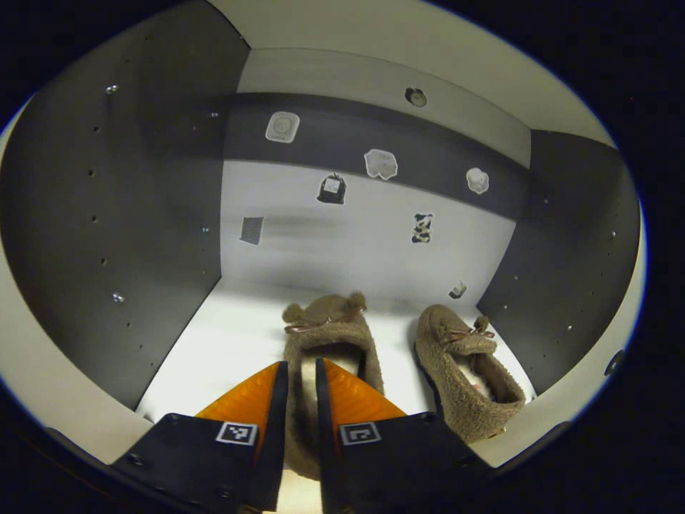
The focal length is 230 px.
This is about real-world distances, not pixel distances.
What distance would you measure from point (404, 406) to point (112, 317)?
26.1 cm

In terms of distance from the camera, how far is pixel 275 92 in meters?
0.216

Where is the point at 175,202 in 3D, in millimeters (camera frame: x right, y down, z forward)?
(-150, -59, 163)

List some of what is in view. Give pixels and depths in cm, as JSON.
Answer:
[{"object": "white shelf", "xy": [217, 343], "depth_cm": 21.0}]

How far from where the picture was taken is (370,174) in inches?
11.46

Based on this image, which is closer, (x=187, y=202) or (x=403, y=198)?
(x=187, y=202)

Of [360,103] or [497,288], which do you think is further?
[497,288]

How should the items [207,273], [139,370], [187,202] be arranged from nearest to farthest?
[139,370] → [187,202] → [207,273]

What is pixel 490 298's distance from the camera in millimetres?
386

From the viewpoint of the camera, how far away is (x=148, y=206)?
0.122 metres

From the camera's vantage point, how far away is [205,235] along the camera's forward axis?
248 mm

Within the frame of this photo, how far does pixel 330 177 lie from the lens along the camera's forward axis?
0.938 feet

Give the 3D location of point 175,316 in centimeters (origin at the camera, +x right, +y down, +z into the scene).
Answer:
(-17.2, 7.2, 18.4)

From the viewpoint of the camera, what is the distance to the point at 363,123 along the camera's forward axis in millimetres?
256

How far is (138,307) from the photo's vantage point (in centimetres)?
12.0

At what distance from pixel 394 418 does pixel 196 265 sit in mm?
265

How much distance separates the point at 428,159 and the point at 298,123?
7.42 inches

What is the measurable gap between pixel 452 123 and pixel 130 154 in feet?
1.273
